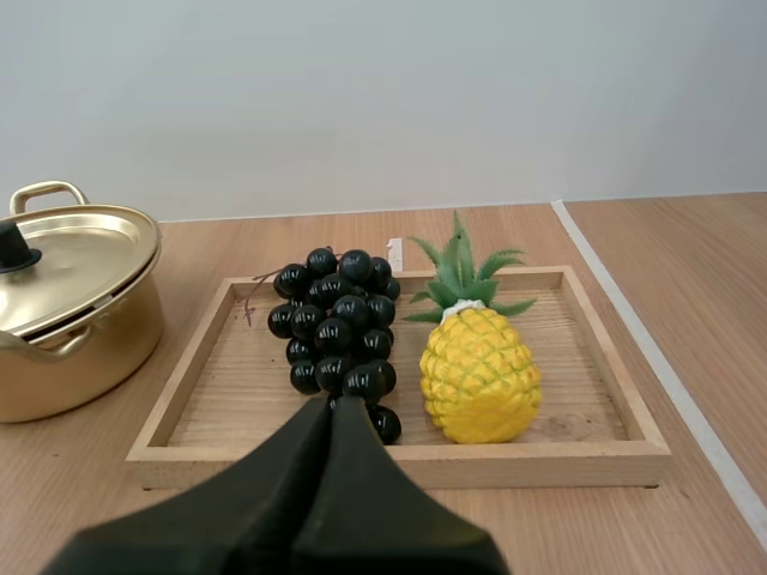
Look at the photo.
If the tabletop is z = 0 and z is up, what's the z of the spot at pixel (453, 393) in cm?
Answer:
Its height is 5.4 centimetres.
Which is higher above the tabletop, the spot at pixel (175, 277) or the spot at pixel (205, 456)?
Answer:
It's the spot at pixel (205, 456).
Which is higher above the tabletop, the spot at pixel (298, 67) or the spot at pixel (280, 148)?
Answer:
It's the spot at pixel (298, 67).
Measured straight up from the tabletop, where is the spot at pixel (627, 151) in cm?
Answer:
Its height is 5.0 centimetres.
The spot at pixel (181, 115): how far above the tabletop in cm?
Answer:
It's 11.0 centimetres up.
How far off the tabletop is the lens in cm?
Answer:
It's 21.8 centimetres up.
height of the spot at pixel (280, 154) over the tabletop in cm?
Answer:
It's 6.7 centimetres up.
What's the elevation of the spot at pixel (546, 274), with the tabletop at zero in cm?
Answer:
Its height is 2.2 centimetres.
